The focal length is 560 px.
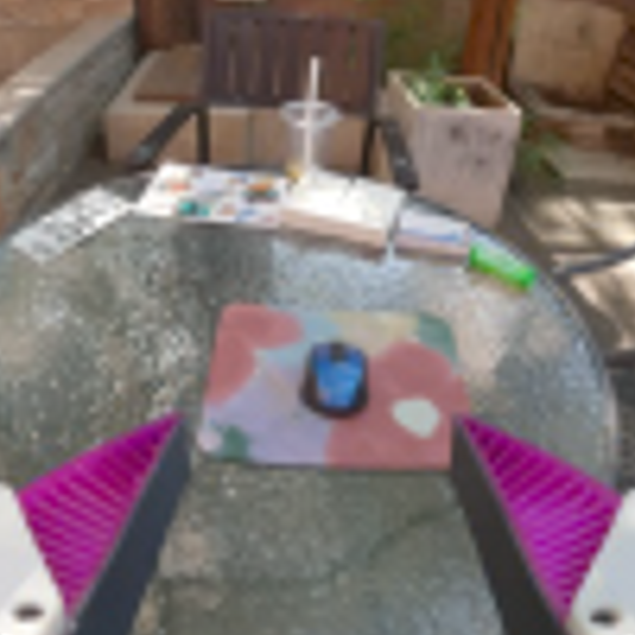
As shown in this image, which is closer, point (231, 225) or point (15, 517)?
point (15, 517)

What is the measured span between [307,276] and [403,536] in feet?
1.14

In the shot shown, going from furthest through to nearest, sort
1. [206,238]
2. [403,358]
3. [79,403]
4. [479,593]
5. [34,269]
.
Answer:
[206,238]
[34,269]
[403,358]
[79,403]
[479,593]

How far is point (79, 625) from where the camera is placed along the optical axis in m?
0.07

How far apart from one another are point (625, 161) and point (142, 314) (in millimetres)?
3168

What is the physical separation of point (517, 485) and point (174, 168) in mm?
823

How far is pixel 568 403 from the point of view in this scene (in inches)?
21.46

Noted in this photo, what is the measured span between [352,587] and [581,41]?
3.87 m

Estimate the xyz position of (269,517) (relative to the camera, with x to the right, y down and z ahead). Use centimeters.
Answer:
(-3.9, 16.7, 43.9)

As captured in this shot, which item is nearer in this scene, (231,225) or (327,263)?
(327,263)

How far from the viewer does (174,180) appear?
82.0 centimetres

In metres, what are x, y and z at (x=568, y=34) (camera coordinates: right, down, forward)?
(1.721, -1.840, 3.123)

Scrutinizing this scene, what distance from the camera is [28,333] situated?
21.92 inches

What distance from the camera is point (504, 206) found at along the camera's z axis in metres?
2.35

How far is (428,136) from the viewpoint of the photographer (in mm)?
1848

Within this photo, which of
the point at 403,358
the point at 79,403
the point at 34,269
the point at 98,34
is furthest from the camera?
the point at 98,34

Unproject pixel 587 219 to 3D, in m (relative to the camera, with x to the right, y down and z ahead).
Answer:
(1.247, -0.414, 2.325)

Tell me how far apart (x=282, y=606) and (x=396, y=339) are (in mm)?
319

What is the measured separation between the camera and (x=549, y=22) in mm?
3076

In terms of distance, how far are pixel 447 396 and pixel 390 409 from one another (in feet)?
0.20

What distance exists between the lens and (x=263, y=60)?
1326 mm

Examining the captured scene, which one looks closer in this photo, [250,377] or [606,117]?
[250,377]

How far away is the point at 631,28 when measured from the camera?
2.95 meters
